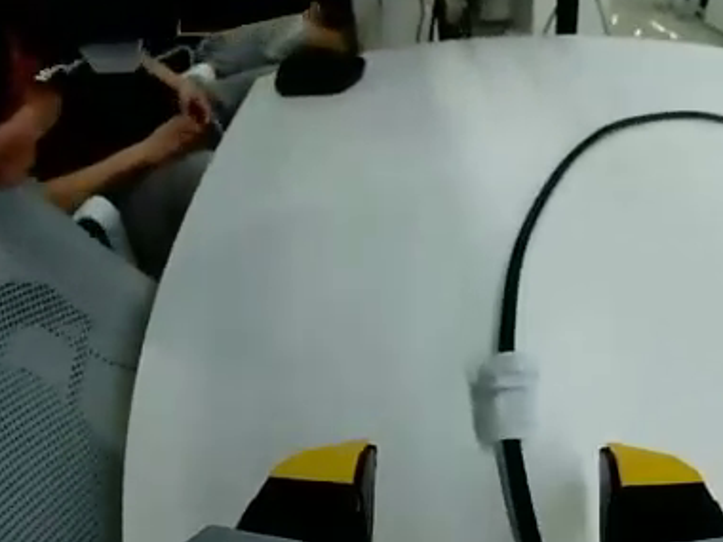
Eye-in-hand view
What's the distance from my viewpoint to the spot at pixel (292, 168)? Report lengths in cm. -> The depth is 28.2 cm.
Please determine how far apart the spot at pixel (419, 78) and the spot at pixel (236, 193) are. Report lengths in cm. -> approx 19.3 cm
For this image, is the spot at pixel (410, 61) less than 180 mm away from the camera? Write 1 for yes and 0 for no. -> 0
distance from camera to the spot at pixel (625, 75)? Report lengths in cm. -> Looks like 29.5 cm.
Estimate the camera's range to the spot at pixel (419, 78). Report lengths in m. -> Its depth is about 0.339 m.
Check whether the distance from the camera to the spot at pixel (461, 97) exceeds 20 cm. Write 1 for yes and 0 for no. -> 1
